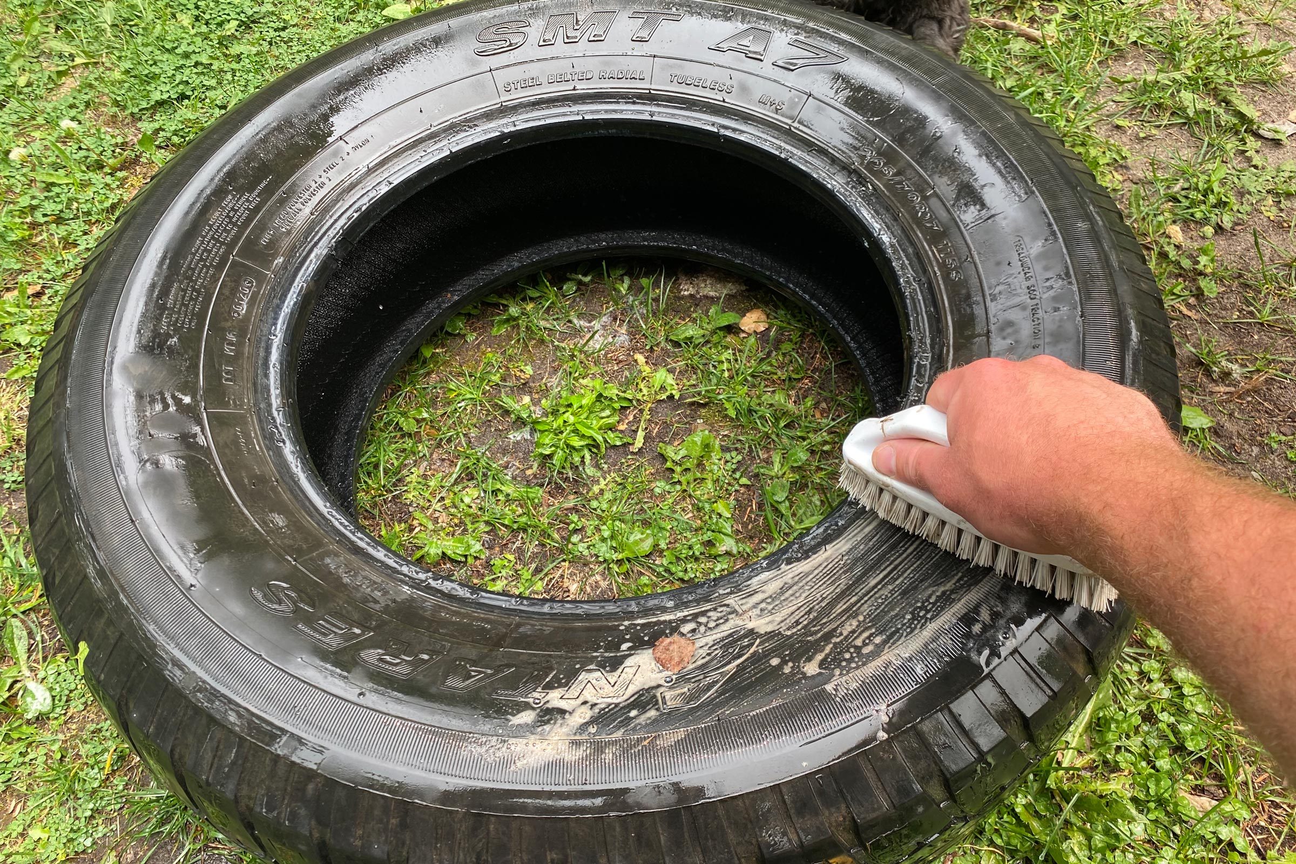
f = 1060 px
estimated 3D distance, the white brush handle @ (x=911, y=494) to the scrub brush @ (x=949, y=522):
2.5 cm
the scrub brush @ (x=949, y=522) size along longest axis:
16.8 cm
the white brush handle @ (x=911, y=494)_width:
4.7 cm
